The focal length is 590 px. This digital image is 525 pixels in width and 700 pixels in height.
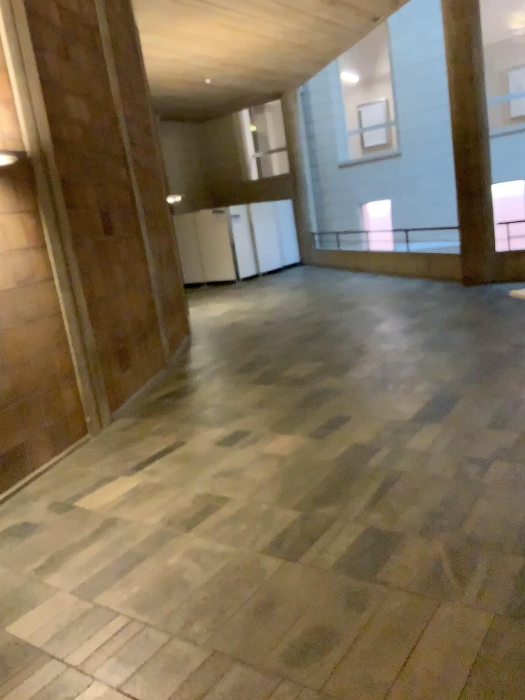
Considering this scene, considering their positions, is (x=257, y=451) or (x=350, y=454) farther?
(x=257, y=451)

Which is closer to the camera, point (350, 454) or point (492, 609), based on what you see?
point (492, 609)

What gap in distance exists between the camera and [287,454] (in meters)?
3.89

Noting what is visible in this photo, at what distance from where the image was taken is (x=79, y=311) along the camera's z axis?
4703 millimetres

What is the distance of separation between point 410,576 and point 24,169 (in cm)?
368

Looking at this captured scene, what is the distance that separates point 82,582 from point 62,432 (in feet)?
6.11

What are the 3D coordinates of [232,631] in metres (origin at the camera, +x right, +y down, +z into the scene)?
(-0.12, 1.10, 2.28)

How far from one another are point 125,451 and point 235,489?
4.03ft

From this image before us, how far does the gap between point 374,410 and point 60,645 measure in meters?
2.77

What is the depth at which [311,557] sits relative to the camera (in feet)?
8.79

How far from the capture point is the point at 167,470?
12.8 feet

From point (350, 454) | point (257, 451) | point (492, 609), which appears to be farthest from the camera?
point (257, 451)

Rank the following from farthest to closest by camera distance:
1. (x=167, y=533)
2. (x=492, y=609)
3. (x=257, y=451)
(x=257, y=451)
(x=167, y=533)
(x=492, y=609)

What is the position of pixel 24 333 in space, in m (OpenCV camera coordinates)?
(-1.67, -0.10, 4.13)

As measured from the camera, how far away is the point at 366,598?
2348 millimetres

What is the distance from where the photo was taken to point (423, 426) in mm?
4008

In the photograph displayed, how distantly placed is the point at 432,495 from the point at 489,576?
28.4 inches

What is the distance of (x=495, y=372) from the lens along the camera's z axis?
4.88 m

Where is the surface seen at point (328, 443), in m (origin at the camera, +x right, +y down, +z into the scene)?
(0.44, 0.64, 3.97)

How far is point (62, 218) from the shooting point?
15.1ft

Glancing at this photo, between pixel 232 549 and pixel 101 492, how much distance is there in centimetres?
122

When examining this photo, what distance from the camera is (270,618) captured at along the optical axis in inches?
91.5
